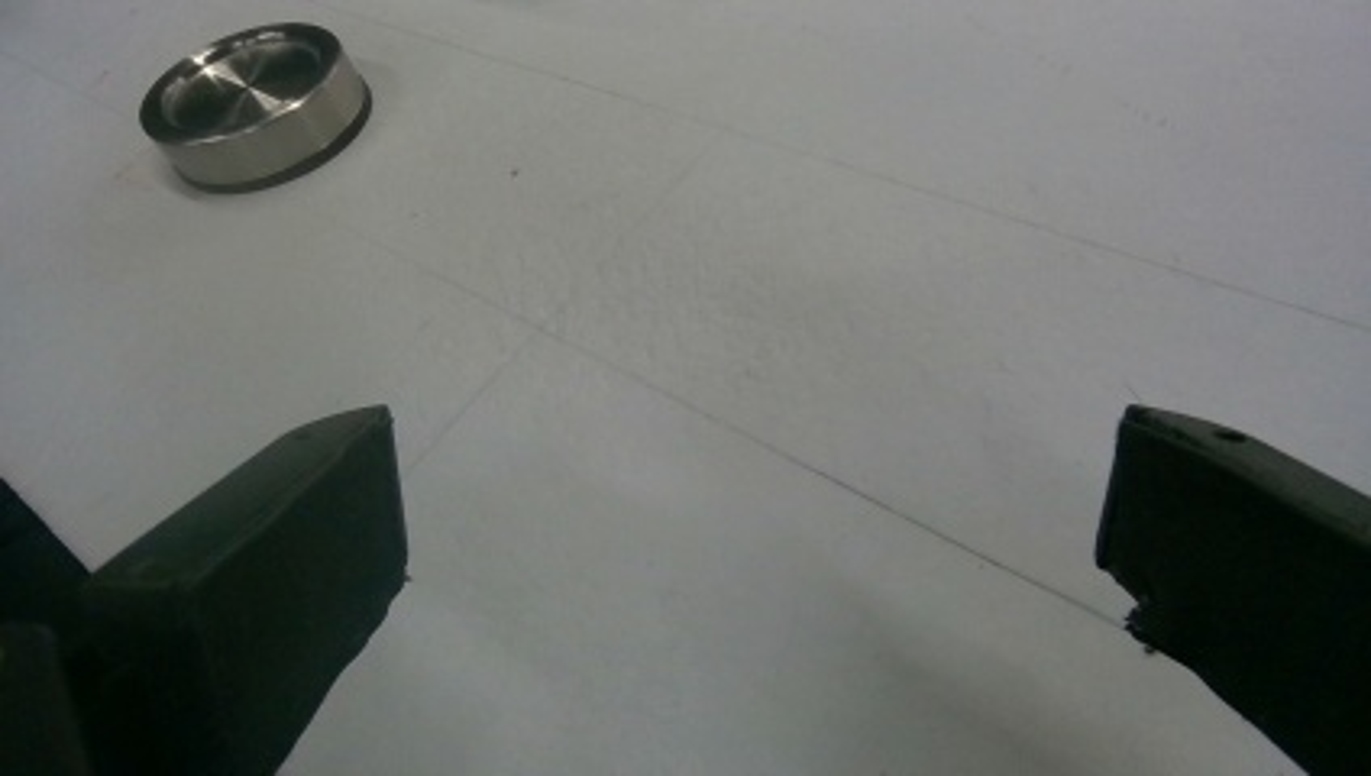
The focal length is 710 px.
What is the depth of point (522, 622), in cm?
14.5
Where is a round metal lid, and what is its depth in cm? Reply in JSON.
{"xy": [253, 105], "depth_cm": 23.5}
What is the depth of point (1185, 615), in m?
0.077
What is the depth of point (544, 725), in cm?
13.3
